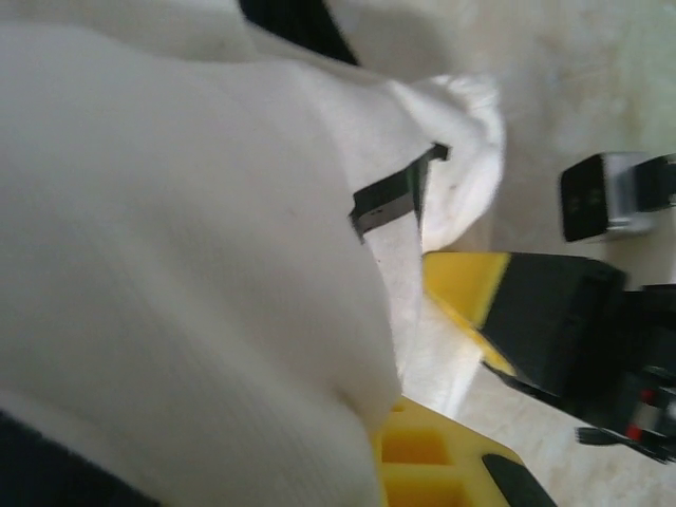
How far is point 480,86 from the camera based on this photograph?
0.176 metres

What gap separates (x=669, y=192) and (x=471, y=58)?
0.122m

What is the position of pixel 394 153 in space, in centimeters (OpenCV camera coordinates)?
(2.0, -3.3, 13.3)

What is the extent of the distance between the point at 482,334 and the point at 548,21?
0.215 metres

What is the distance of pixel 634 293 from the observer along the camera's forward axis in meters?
0.174

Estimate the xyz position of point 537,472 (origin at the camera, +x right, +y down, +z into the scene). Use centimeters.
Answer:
(16.4, 17.2, 32.8)

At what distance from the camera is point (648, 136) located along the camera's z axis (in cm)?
33.2

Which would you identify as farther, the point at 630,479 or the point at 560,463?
the point at 630,479

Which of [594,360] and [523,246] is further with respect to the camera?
[523,246]

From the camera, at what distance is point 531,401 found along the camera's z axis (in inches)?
12.18

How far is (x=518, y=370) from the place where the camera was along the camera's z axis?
0.172m

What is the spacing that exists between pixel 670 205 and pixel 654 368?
0.262 ft

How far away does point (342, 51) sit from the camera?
0.194 m

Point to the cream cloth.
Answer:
(191, 265)

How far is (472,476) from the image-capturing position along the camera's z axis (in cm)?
5.8

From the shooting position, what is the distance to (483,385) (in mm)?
280

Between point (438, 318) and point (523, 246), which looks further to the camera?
point (523, 246)

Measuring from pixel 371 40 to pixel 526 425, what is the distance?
0.941 feet
